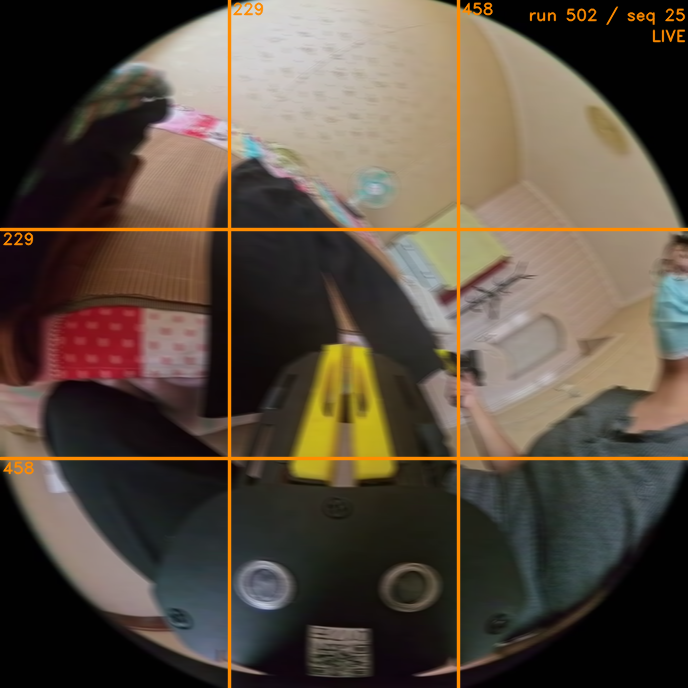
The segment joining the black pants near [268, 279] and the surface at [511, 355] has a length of 10 feet.
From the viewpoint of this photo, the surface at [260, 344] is 1 foot away.
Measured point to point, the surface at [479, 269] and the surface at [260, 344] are 9 feet apart.
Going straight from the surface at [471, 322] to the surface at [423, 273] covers 3 feet.
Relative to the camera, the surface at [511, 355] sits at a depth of 7 feet.
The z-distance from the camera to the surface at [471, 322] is 8 feet.
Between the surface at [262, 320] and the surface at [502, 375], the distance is 10 feet.
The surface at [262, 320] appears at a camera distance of 1 foot.
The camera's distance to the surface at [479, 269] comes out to 7 feet.
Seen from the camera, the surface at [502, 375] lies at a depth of 7 feet.
